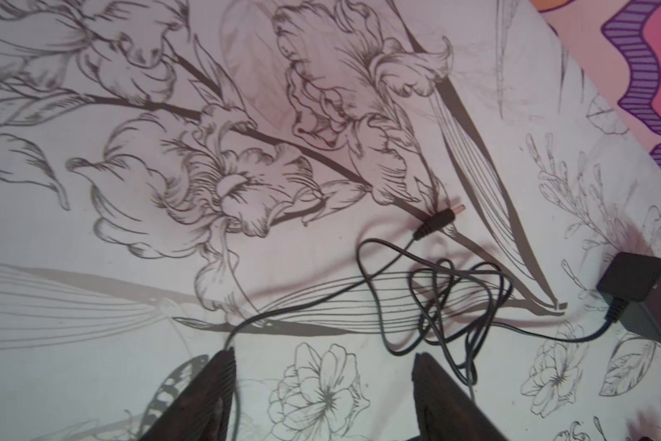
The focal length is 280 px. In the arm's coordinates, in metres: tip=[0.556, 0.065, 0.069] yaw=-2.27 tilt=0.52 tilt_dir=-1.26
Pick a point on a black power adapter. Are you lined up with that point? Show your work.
Black power adapter: at (645, 298)
Spot straight below the gripper: (291, 313)
Offset right in the picture ~ 0.222 m
Offset up in the picture ~ -0.007 m (as if seen from straight overhead; perspective puts the point's pixel above the landing spot)
Picture right, in the arm's axes = (cos(yaw), sin(yaw)) = (cos(-2.27), sin(-2.27)) = (-0.644, -0.765)
Picture up, in the arm's axes = (-sin(yaw), cos(yaw)) = (0.765, -0.644)
Move = offset right * picture right + offset up * picture up = 0.222 * (-0.644, -0.765) + (-0.007) * (0.765, -0.644) = (-0.148, -0.165) m
Target = tip + move = (0.556, 0.065) + (-0.148, -0.165) = (0.408, -0.100) m
Length of the move = sqrt((-0.148)**2 + (-0.165)**2) = 0.222 m
Lined up (within 0.02 m)? 0.222 >= 0.02, so no
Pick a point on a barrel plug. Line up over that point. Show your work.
Barrel plug: at (442, 221)
Spot straight below the gripper: (291, 313)
Offset right in the picture ~ 0.082 m
Offset up in the picture ~ 0.042 m
Picture right, in the arm's axes = (cos(yaw), sin(yaw)) = (cos(-2.27), sin(-2.27)) = (-0.644, -0.765)
Picture up, in the arm's axes = (-sin(yaw), cos(yaw)) = (0.765, -0.644)
Move = offset right * picture right + offset up * picture up = 0.082 * (-0.644, -0.765) + 0.042 * (0.765, -0.644) = (-0.021, -0.090) m
Target = tip + move = (0.556, 0.065) + (-0.021, -0.090) = (0.535, -0.025) m
Length of the move = sqrt((-0.021)**2 + (-0.090)**2) = 0.092 m
Lined up already (within 0.02 m)? 0.092 >= 0.02, so no
